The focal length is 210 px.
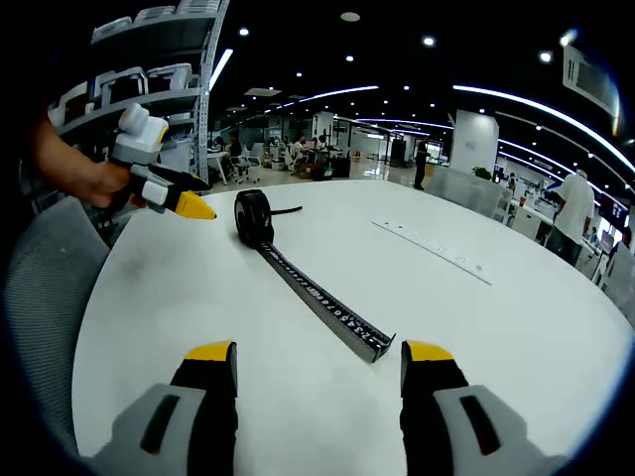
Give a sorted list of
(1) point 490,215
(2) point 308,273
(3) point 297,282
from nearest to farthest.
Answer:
(3) point 297,282, (2) point 308,273, (1) point 490,215

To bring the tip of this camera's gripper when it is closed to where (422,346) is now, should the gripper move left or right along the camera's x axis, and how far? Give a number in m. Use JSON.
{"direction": "right", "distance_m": 0.048}

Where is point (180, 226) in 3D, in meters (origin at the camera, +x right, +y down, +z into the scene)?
(-0.309, -0.041, 0.384)

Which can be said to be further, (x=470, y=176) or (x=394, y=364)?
(x=470, y=176)

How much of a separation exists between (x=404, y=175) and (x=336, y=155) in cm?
179.0

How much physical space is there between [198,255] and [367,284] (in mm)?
260

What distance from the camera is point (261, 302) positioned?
0.222 meters

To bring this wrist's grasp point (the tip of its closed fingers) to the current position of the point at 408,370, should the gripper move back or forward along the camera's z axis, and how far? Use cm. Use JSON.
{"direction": "back", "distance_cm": 4.9}

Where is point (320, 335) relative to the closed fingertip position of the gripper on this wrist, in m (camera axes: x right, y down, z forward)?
(-0.004, 0.026, 0.064)

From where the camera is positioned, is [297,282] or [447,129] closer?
[297,282]

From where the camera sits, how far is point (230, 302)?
0.215 meters

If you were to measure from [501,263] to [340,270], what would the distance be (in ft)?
1.239

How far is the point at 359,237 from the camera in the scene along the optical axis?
392 millimetres

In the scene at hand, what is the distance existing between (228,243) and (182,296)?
0.143 m

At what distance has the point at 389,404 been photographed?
0.125 meters

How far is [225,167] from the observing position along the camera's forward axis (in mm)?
4124

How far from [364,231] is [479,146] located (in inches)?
211.11

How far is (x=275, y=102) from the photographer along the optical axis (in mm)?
5001

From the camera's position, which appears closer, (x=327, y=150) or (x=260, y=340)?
(x=260, y=340)

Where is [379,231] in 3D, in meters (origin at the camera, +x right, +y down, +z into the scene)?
(0.121, -0.028, 0.426)

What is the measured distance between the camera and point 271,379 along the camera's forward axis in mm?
142

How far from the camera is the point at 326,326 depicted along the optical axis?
7.88 inches

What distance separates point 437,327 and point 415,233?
0.912 feet

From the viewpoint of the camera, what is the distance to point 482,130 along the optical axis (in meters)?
3.343

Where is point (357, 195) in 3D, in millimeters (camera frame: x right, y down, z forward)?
(122, -165, 681)

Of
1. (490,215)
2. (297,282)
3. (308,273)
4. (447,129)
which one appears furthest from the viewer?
(447,129)

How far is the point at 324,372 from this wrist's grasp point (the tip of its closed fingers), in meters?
0.053
